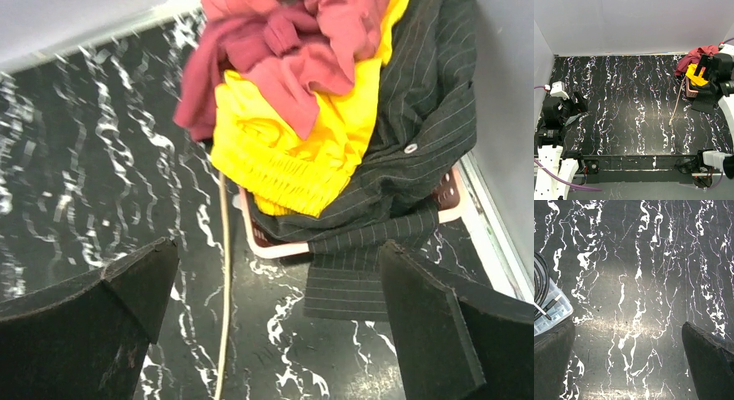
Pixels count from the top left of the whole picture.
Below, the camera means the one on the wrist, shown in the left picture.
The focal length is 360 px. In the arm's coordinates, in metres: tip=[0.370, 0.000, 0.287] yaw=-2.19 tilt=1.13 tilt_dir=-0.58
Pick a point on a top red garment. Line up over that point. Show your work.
Top red garment: pixel (306, 50)
Where the gripper would land: (306, 278)
Gap right in the image ≈ 0.011 m
Gap up in the image ≈ 0.178 m
Image right, in the arm's axes = (cos(yaw), sin(yaw)) = (cos(-2.19), sin(-2.19)) = (-0.580, -0.814)
Image up, in the arm's axes = (-sin(yaw), cos(yaw)) = (0.814, -0.580)
Move = gap right × image right + gap up × image up = 0.011 × (-0.580, -0.814) + 0.178 × (0.814, -0.580) = (0.139, -0.112) m
Goal = tip + move = (0.370, 0.000) + (0.139, -0.112) = (0.509, -0.112) m
Distance to move = √(0.139² + (-0.112)²) = 0.179 m
Lined up before moving (within 0.02 m)? 0.179 ≥ 0.02, so no
